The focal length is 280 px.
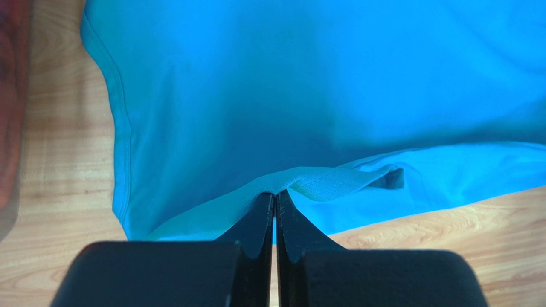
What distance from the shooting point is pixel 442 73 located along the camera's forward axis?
0.29 m

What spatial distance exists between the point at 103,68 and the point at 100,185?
3.97 inches

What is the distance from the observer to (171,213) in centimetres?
25.9

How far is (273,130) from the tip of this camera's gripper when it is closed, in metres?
0.12

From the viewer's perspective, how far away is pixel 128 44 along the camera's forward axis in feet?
0.72

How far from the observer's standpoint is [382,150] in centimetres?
29.8

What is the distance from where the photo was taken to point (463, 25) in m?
0.28

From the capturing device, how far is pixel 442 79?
0.960 ft

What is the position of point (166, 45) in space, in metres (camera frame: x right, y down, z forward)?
(-0.091, -0.091, 0.226)

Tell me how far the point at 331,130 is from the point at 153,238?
0.20 m

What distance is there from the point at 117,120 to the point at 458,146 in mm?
348

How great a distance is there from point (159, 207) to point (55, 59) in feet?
0.47

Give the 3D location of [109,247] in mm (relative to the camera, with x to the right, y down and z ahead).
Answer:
(-20, 11, 33)

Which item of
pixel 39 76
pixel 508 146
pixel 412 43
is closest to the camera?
pixel 39 76

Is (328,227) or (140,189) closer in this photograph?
(140,189)

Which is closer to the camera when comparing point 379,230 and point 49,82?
point 49,82

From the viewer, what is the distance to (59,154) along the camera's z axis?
0.23m

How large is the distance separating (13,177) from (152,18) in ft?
0.57

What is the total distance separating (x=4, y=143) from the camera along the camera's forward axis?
0.21 metres

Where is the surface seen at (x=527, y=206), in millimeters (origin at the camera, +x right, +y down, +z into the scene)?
(341, 69, 373)

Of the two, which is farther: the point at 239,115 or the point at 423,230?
the point at 423,230

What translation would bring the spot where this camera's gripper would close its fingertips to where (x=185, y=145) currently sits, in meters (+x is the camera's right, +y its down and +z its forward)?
(-0.082, -0.028, 0.099)

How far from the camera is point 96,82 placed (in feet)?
0.73

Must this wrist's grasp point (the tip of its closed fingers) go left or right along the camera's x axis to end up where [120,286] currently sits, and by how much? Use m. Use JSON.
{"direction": "left", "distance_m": 0.016}

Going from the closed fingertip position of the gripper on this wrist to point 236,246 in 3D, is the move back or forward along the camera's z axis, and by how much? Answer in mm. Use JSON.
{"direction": "back", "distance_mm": 115}

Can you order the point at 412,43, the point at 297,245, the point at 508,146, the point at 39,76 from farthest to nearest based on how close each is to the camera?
the point at 508,146 → the point at 412,43 → the point at 39,76 → the point at 297,245

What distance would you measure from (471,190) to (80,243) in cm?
42.9
